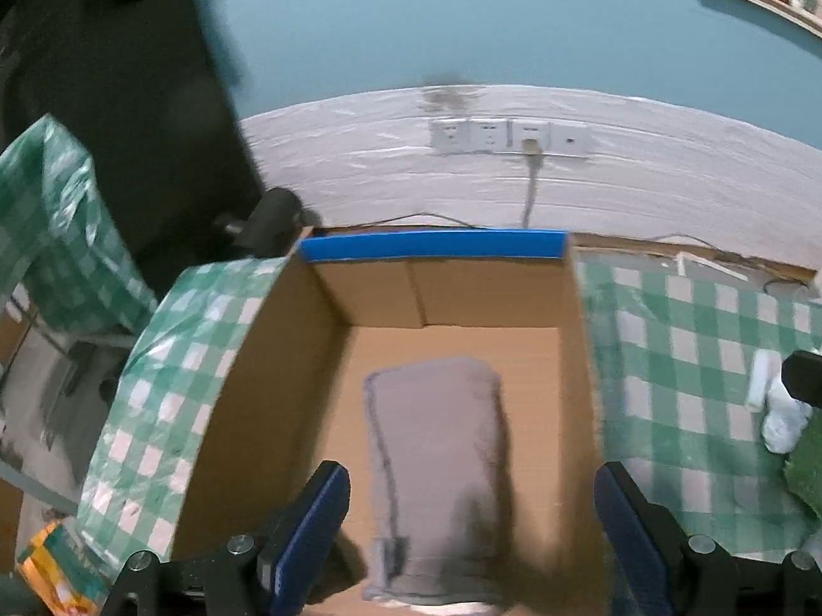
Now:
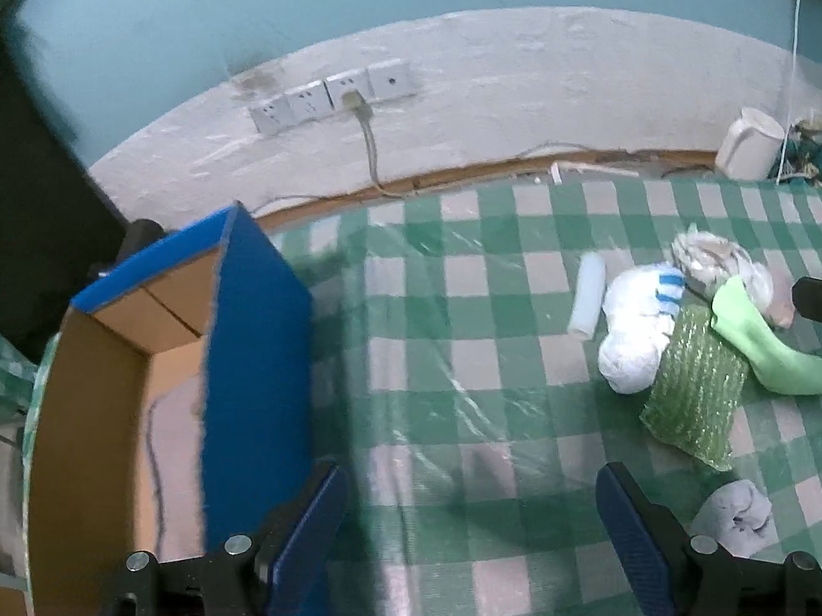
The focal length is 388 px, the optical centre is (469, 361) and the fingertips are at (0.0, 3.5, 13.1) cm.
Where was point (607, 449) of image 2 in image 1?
[760, 490]
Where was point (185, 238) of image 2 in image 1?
[483, 238]
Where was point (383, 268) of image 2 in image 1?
[631, 322]
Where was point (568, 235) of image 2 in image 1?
[745, 332]
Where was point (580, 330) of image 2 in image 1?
[754, 405]
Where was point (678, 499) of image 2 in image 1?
[794, 533]
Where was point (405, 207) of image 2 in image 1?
[641, 277]
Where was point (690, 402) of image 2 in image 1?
[810, 467]
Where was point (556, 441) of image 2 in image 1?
[733, 477]
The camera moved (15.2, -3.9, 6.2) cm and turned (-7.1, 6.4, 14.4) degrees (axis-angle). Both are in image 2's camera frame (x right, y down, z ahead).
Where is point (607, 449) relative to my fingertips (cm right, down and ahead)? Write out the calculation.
Same point in image 1: (760, 490)
Lens distortion: too large to triangulate
Depth ~ 22.7 cm
Right of the camera ~ 8.6 cm
Down from the camera ~ 5.5 cm
Offset = (right, down, depth) - fingertips = (8.6, 5.5, 22.7) - (0.0, 3.5, 13.1) = (8.6, 2.0, 9.6) cm
Between the fingers? no
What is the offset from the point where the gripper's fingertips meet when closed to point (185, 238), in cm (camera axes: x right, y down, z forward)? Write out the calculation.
Same point in image 1: (483, 238)
Lens distortion: too large to triangulate
Depth ~ 19.7 cm
Right of the camera ~ -18.8 cm
Down from the camera ~ -8.2 cm
Offset = (right, down, depth) - fingertips = (-18.8, -8.2, 19.7) - (0.0, 3.5, 13.1) = (-18.8, -11.7, 6.6) cm
Between the fingers? no
